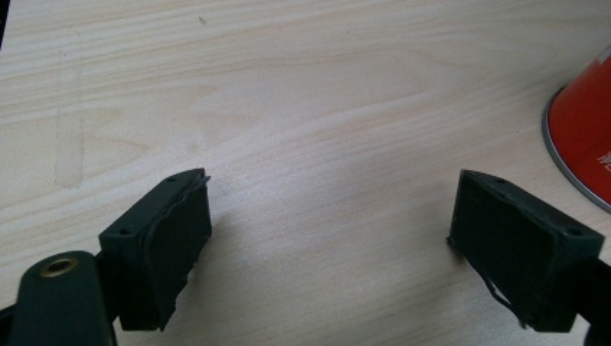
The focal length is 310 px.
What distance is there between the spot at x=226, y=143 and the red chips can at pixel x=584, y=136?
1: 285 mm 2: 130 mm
2

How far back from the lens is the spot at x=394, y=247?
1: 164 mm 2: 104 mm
2

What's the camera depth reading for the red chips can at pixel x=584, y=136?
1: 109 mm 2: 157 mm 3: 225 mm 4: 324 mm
1

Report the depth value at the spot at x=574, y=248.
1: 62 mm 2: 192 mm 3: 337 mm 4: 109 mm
1

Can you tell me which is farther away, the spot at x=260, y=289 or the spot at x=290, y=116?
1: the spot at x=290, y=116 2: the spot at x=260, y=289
1

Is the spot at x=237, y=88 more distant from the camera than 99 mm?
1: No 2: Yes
2

